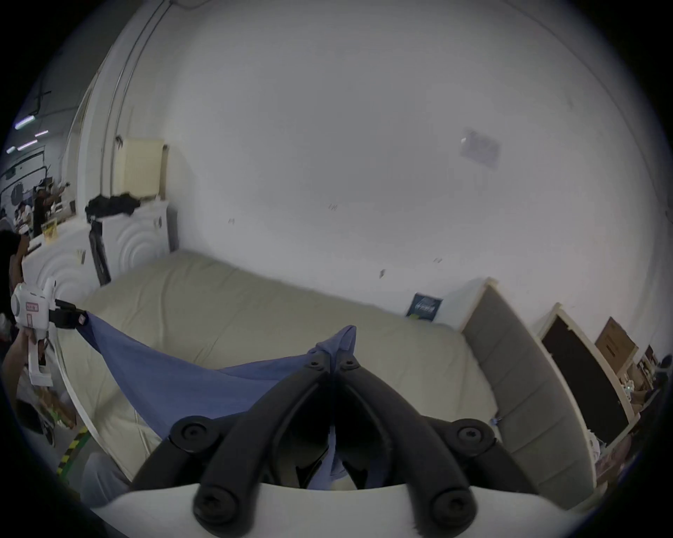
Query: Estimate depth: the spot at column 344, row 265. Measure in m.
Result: Around 1.097 m.
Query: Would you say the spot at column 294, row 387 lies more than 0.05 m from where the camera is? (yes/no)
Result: Yes.
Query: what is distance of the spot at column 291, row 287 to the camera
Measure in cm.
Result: Around 109.5 cm.
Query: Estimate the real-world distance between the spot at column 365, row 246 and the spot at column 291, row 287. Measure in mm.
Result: Around 467 mm.
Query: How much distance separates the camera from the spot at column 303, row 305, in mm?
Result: Around 965 mm.
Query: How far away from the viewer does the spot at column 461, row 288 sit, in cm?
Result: Around 100.4 cm.
